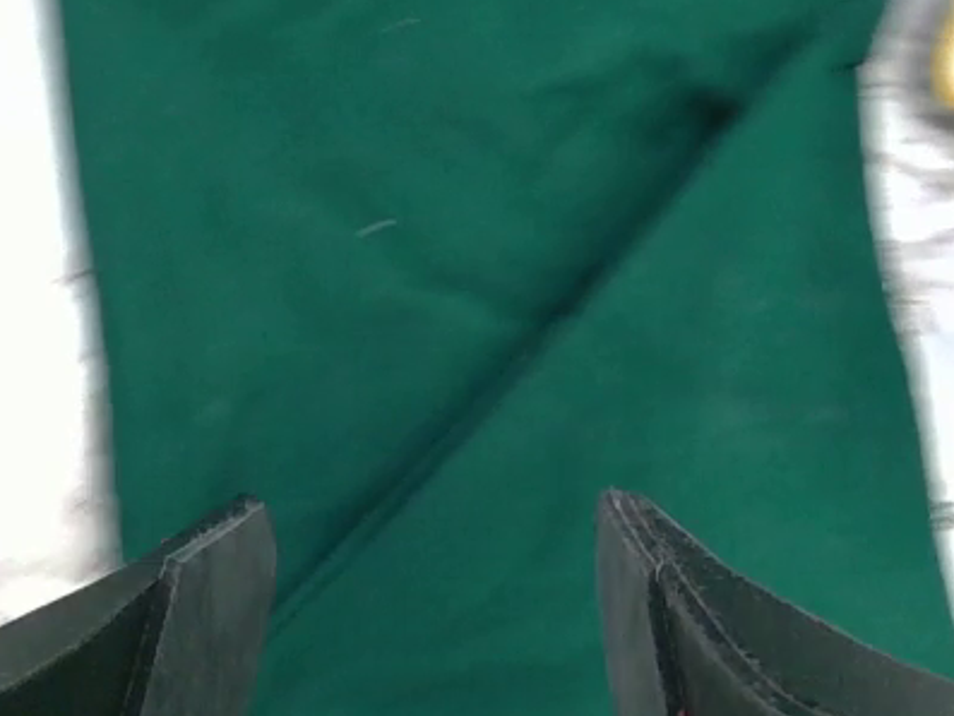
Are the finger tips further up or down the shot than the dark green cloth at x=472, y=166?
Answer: Down.
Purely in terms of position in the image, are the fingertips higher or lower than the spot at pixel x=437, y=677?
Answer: Higher.
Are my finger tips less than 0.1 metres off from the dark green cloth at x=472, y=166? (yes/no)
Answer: No.
